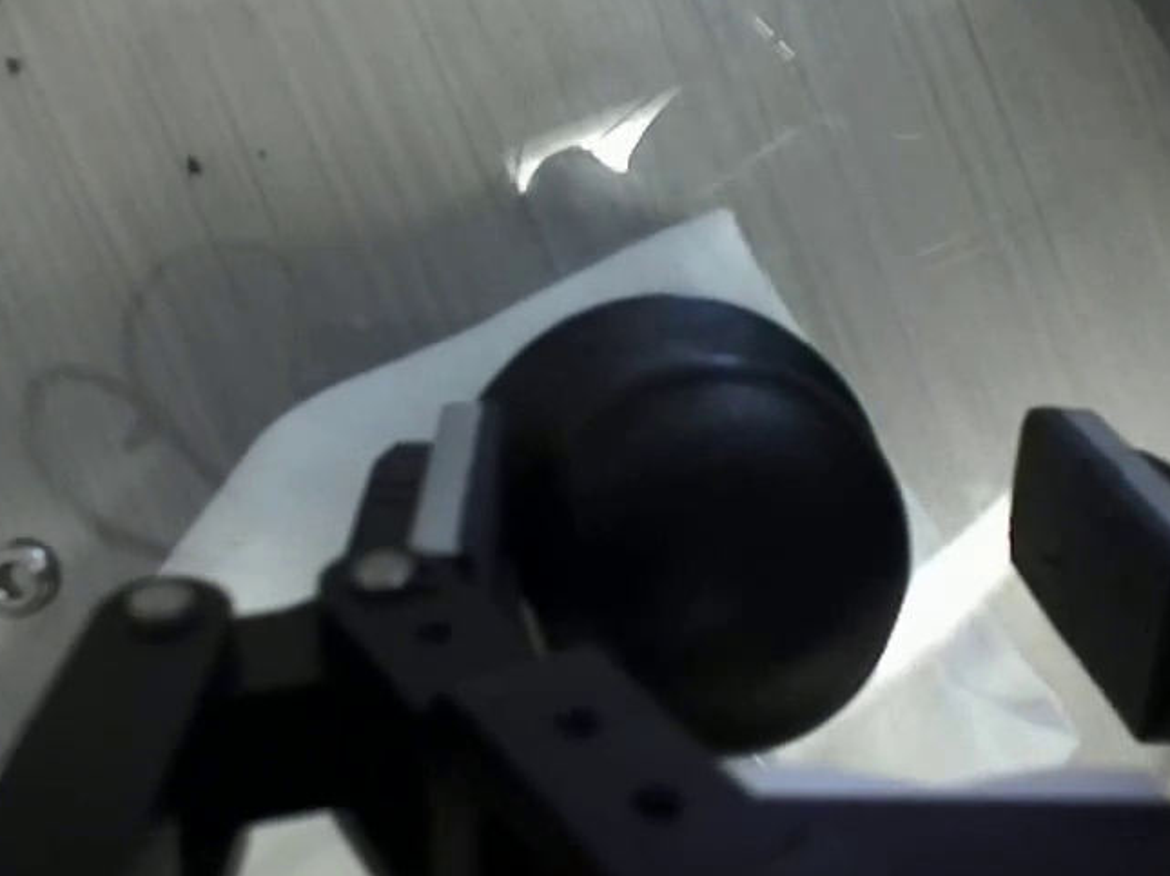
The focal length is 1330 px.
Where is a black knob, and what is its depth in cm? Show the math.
Pixel: (708, 510)
Opposite edges: (604, 308), (803, 735)
Span in the image = √((803 - 604)² + (735 - 308)²) = 471 px
Real span ≈ 5.9 cm
Distance from the camera = focal length × real span / span in the image = 1330 × 5.9 / 471 = 16.7 cm
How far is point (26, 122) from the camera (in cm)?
20.5
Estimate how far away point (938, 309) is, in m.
0.22
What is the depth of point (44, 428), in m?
0.21
